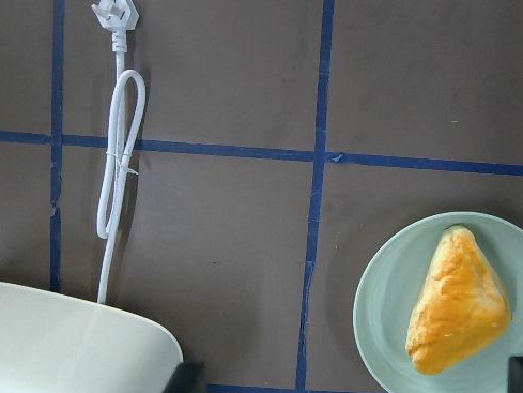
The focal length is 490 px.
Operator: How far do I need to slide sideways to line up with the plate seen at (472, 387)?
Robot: Should be 0.141 metres to the right.
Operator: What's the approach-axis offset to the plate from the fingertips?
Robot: 0.316 metres ahead.
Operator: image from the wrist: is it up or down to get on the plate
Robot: Down, in its own frame.
